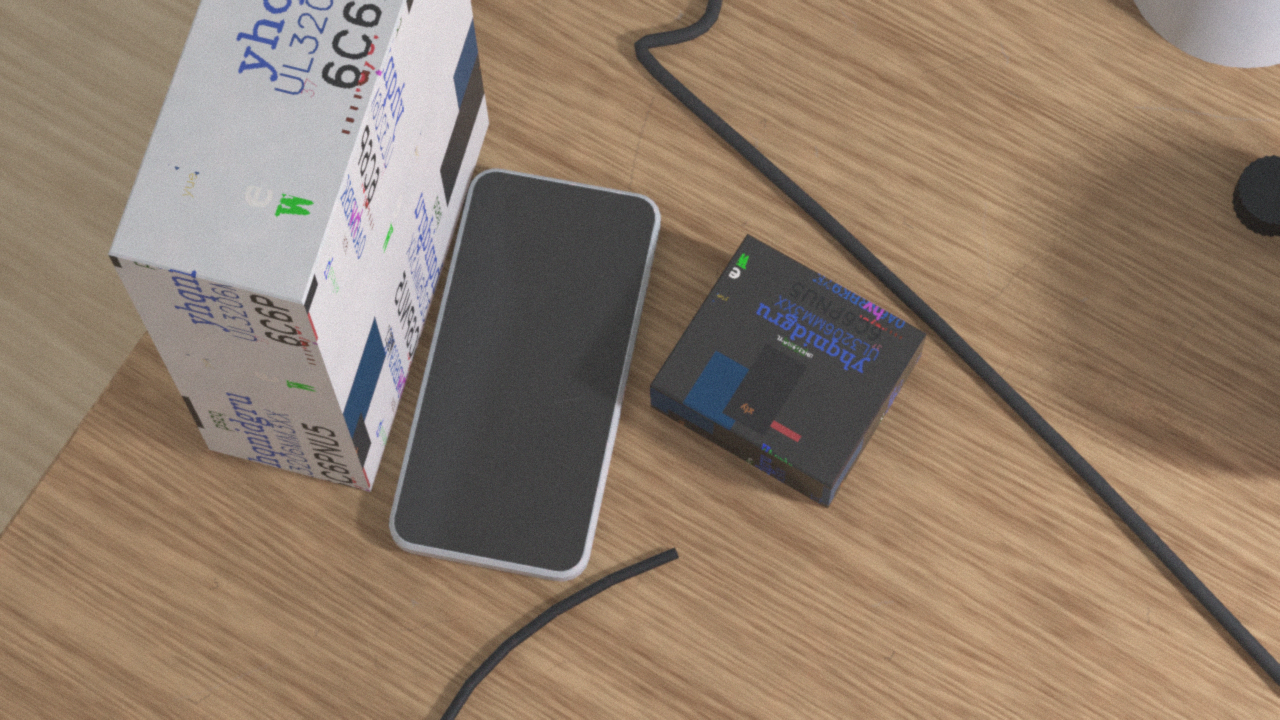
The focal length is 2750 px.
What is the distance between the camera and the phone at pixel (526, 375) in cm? 102.5
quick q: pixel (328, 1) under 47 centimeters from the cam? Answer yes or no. No.
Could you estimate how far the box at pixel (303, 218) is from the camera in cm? 84.3
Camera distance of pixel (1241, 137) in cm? 106.3
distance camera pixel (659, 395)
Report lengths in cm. 100.9
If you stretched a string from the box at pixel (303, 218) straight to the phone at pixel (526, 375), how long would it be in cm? 19.8
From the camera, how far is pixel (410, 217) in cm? 96.2
